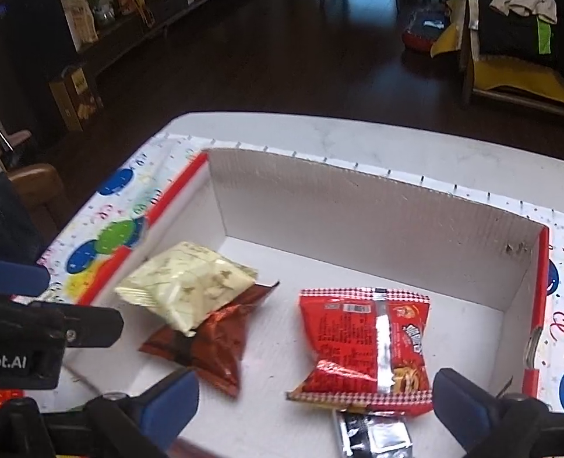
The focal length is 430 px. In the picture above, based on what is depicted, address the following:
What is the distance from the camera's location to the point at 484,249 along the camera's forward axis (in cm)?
30.3

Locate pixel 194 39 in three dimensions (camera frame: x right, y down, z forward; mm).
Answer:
(-643, -1368, 2872)

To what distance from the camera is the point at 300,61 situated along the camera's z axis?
2378 mm

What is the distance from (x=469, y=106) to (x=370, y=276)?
5.911ft

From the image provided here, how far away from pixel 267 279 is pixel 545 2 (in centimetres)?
168.8

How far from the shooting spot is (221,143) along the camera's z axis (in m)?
0.552

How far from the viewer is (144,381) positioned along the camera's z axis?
1.082 feet

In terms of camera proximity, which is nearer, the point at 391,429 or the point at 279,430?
the point at 391,429

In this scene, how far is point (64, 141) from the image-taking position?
210.4cm

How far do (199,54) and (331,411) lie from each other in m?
2.710

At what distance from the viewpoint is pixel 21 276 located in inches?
8.02

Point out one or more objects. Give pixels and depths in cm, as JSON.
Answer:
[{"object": "silver-black packet", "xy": [373, 441], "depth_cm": 25.8}]

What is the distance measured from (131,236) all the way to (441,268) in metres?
0.316

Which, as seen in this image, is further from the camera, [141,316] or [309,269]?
[309,269]

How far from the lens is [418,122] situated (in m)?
1.810

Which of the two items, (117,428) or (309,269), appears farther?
(309,269)

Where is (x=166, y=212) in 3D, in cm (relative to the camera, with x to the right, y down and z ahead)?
(-8.9, -1.4, 32.8)

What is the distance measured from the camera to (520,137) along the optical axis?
1669 millimetres
